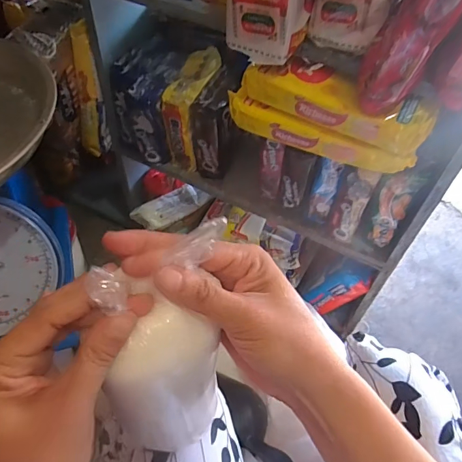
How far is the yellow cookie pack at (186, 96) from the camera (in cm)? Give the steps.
Edge pixels: (212, 46), (182, 168)
Real size: about 22.8 cm
Apparent size = sqrt((212 - 182)^2 + (168 - 46)^2) = 126 px
Focal length: about 410 px
Depth = focal length * real size / apparent size = 410 * 22.8 / 126 = 74.2 cm
